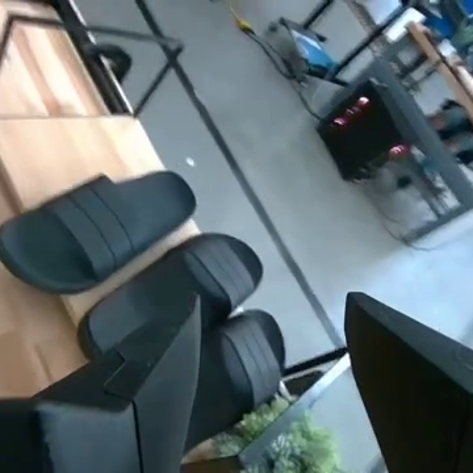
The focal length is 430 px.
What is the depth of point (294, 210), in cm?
241.6
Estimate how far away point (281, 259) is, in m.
2.132
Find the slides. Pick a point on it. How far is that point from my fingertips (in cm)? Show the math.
Where the fingertips would meet: pixel (279, 309), depth ≈ 10.9 cm
Slides: pixel (92, 229), depth ≈ 40.2 cm
Ahead = object depth - fingertip depth = 40.2 - 10.9 = 29.3 cm
Right of the fingertips ≈ -14.8 cm
Down from the fingertips ≈ -2.6 cm
Total distance = √(ahead² + right² + down²) = √(29.3² + (-14.8)² + (-2.6)²) = 32.9 cm
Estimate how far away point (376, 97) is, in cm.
276.6
